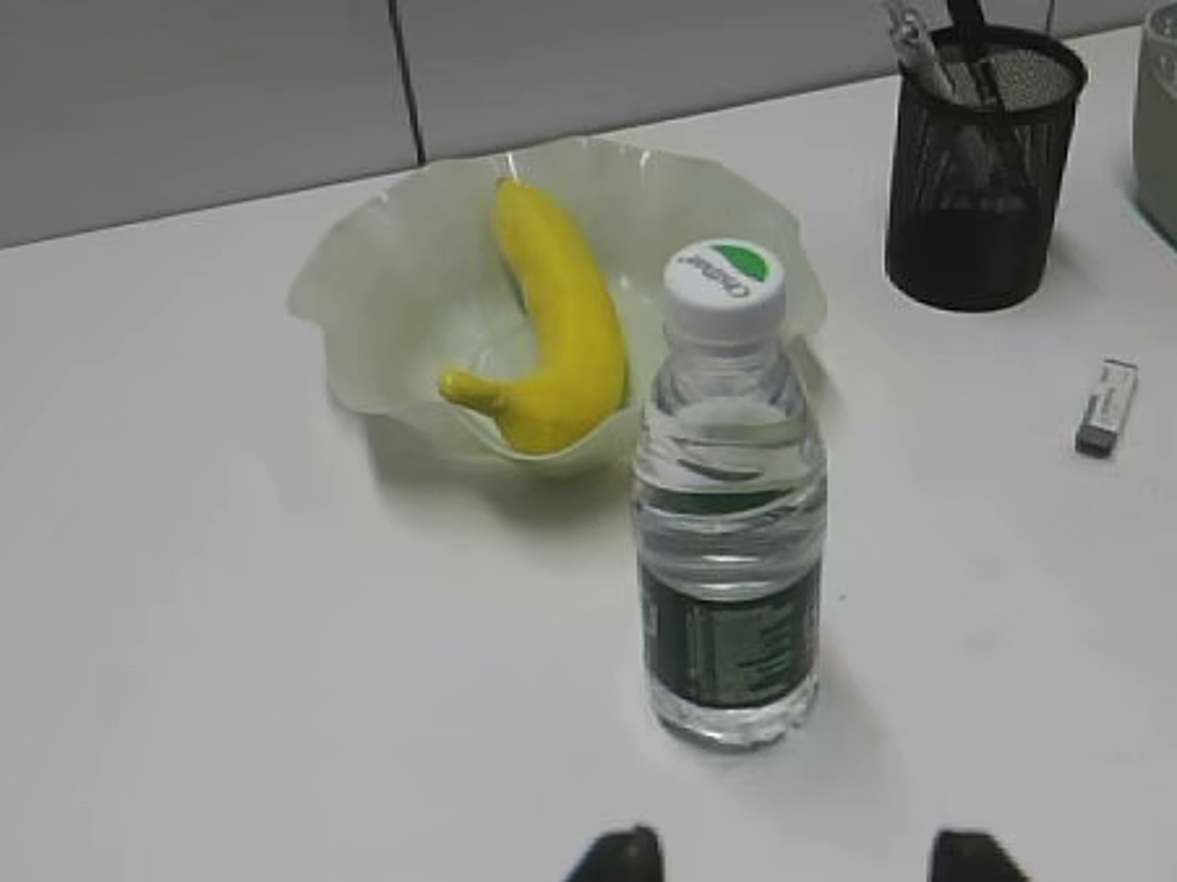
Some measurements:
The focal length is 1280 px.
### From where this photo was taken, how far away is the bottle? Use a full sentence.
The picture puts the bottle at a depth of 13.7 inches.

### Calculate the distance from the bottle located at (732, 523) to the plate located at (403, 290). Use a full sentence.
In the real scene, the bottle and the plate are separated by 10.9 inches, point to point.

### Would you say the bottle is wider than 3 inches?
no

